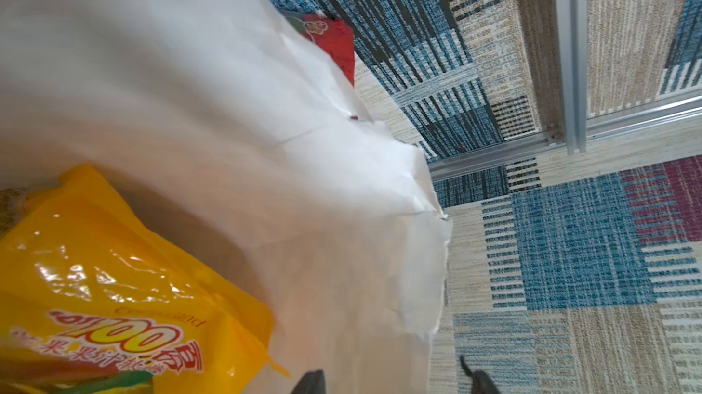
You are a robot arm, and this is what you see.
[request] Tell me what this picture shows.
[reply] A close view into a white paper-like bag or lining holding a shiny yellow packet, with a colourful patchwork-patterned surface and metal bars beside it.
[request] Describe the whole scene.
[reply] A glossy yellow packet with red and white lettering sits inside a large white paper-like bag or lining, with dark gripper tips at the bottom edge. Beyond it is a patchwork-patterned surface in blue, beige and dark red, crossed by metal bars. Part of a red item shows past the white edge near the top.
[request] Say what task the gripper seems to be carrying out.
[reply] It seems to be packing items into a bag or taking them out of it.
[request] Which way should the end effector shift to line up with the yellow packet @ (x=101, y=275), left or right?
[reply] left
